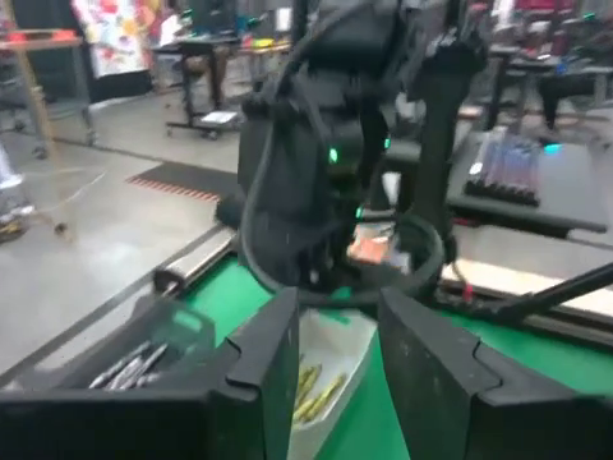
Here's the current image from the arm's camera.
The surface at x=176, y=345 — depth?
0.57 meters

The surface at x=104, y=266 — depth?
2.28 meters

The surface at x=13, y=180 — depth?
3.11 meters

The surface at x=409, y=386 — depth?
0.08 meters

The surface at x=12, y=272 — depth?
2.21 meters

